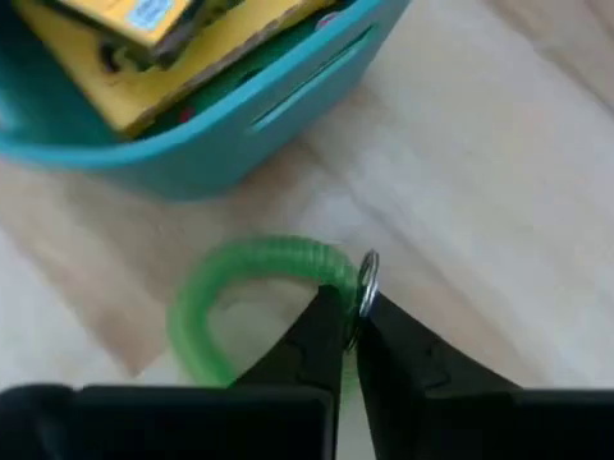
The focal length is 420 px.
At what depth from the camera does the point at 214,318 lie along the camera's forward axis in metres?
0.112

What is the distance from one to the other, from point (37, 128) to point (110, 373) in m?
0.063

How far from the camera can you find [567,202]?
0.407 feet

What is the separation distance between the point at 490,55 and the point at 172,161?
11.3 cm

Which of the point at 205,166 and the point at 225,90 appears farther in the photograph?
the point at 225,90

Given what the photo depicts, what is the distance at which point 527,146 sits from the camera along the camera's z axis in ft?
0.416

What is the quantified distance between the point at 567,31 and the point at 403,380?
0.436ft

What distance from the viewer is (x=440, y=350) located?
0.228 feet

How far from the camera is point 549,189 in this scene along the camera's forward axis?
124 mm

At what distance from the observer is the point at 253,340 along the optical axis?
4.39 inches

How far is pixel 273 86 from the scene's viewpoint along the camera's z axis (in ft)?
0.202

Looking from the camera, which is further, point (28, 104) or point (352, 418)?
point (352, 418)

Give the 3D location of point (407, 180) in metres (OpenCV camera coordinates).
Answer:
(0.029, -0.014, 0.122)

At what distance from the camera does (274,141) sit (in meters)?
0.101

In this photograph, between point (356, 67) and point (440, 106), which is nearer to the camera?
point (356, 67)

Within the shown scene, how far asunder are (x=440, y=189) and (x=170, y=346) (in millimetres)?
88

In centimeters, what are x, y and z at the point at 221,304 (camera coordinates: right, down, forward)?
(-2.3, 2.0, 11.3)

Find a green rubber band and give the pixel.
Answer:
[239, 300]
